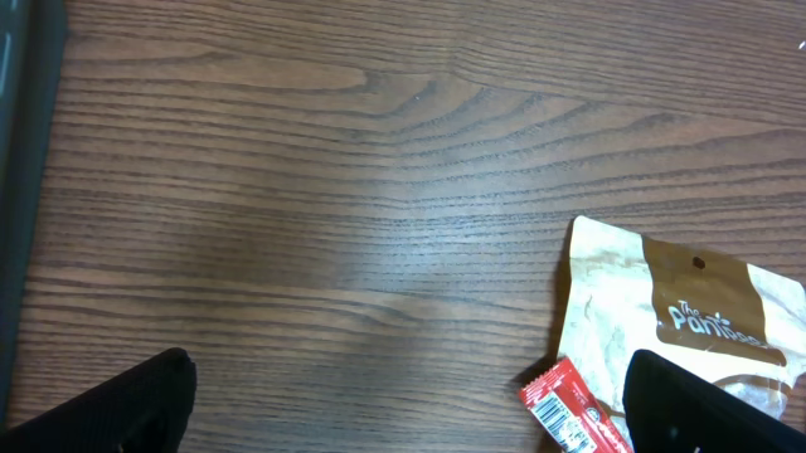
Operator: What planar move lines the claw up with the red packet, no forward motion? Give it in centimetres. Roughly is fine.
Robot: Relative to where the gripper currently aims, the red packet lies 8 cm to the right and 10 cm down.
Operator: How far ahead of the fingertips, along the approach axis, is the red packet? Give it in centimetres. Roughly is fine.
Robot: Along where the gripper points, the separation between its tips and the red packet is 8 cm.
